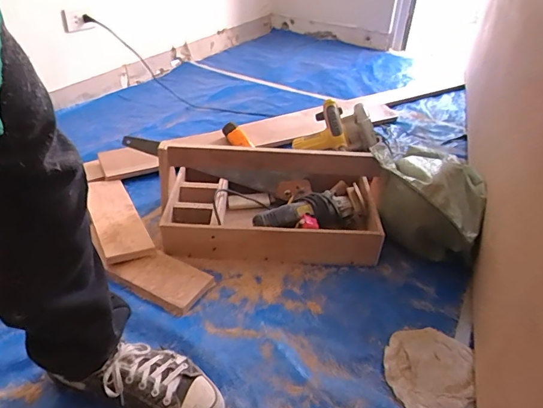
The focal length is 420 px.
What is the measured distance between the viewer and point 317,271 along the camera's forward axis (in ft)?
2.916

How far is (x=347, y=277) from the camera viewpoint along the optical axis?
0.877 metres

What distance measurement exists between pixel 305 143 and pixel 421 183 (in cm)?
44.7

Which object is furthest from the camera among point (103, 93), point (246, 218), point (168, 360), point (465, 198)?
point (103, 93)

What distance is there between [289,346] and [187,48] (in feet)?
5.297

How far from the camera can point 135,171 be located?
3.814 ft

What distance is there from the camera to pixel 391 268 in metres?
0.887

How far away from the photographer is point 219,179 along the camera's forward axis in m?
1.022

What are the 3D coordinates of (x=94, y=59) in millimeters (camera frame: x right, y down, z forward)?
(-648, -531, 1546)

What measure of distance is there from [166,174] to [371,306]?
509 millimetres

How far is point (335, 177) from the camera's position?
3.445 ft

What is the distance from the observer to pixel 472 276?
0.876 metres

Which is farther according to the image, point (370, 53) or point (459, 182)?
point (370, 53)

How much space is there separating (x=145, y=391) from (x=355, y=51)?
1961 millimetres

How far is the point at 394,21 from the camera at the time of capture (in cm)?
216.0

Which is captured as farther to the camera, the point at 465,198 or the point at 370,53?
the point at 370,53

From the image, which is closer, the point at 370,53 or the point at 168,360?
the point at 168,360

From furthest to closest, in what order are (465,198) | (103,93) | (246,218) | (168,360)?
(103,93)
(246,218)
(465,198)
(168,360)

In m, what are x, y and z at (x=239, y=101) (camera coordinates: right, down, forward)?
(-0.129, -0.414, 1.696)

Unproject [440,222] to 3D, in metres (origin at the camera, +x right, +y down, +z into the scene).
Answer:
(0.322, 0.035, 0.804)

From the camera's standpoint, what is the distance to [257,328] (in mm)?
764

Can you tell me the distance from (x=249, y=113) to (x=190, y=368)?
112.7cm

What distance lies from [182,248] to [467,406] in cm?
59.6
